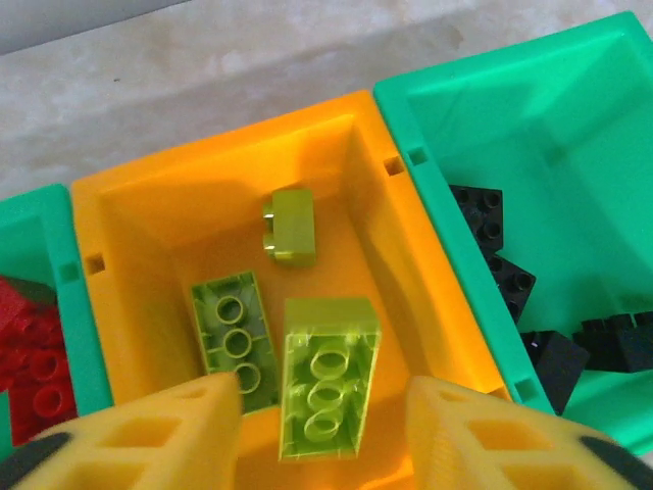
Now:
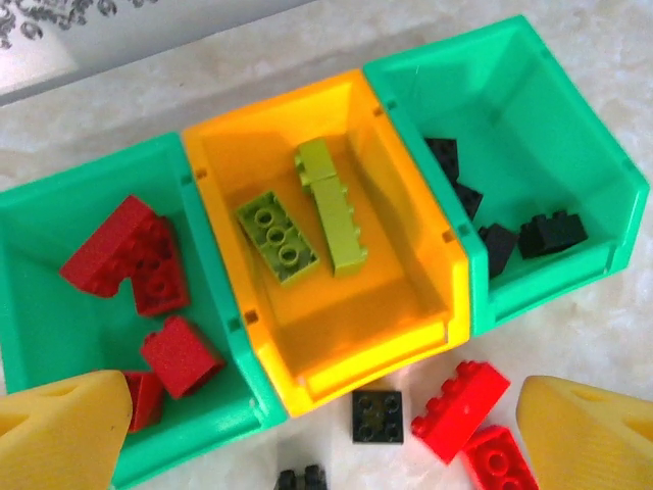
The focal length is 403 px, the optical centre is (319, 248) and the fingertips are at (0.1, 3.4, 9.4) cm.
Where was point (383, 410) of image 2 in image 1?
out of view
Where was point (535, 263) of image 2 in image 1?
[604, 379]
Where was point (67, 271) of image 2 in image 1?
out of view
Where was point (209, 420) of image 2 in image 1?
out of view
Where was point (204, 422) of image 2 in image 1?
out of view
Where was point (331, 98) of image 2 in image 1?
[322, 134]
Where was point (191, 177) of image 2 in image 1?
[78, 267]
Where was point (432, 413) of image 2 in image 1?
out of view
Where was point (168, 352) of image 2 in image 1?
out of view
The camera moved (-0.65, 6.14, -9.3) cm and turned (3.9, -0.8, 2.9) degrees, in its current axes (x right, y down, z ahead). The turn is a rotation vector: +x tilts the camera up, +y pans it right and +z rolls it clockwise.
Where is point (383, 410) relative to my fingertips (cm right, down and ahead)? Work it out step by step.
Same point in image 1: out of view, so can't triangulate
Estimated depth ≈ 25.0 cm
Right of the camera = (x - centre x) × depth / focal length = (383 - 319) × 25.0 / 403 = 4.0 cm
Down from the camera = (y - centre y) × depth / focal length = (410 - 248) × 25.0 / 403 = 10.0 cm
From the fingertips = (right, down, depth) - fingertips = (4.0, 10.0, 25.0) - (0.1, 3.4, 9.4) = (3.9, 6.6, 15.6) cm
Between the fingers? no
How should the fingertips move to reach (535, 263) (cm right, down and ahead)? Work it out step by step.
Same point in image 1: (604, 379)
Lens distortion: small
Corrected for the turn = (604, 379) rotated by (-3.9, 0.8, -2.9) degrees = (627, 396)
Disparity in y = 396 - 263 = 133 px
Pixels from centre = 396 - 248 = 148 px
Depth = (focal length × move down - pixels from centre × move ahead) / disparity = (403 × 6.14 - 148 × (-9.3)) / 133 = (2474.42 - (-1376.4)) / 133 = 3850.82 / 133 = 29.0 cm
Right of the camera = (x - centre x) × depth / focal length = (535 - 319) × 29.0 / 403 = 15.5 cm
Down from the camera = (y - centre y) × depth / focal length = (263 - 248) × 29.0 / 403 = 1.1 cm
From the fingertips = (right, down, depth) - fingertips = (15.5, 1.1, 29.0) - (0.1, 3.4, 9.4) = (15.4, -2.3, 19.6) cm
Between the fingers? no
